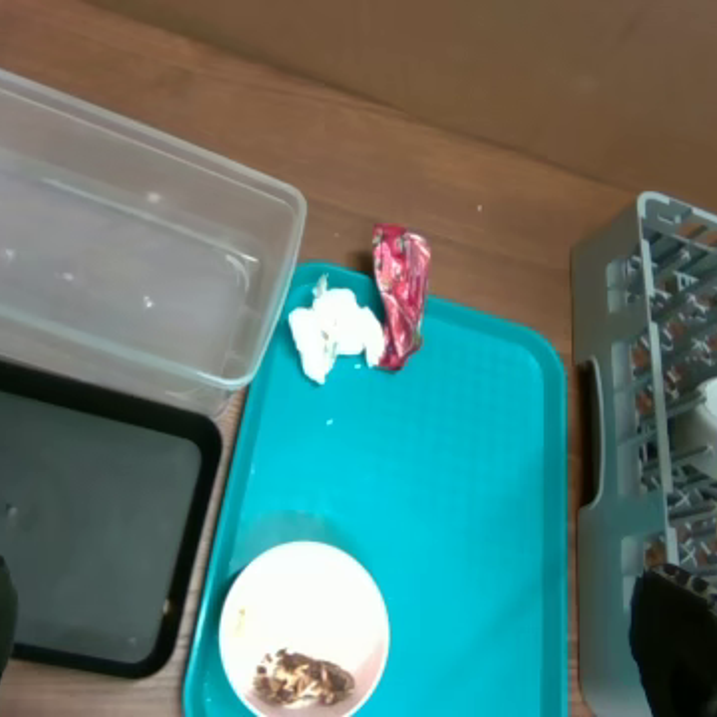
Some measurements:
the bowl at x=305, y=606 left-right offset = left by 1.6 centimeters
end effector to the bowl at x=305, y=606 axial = 28.0 centimeters
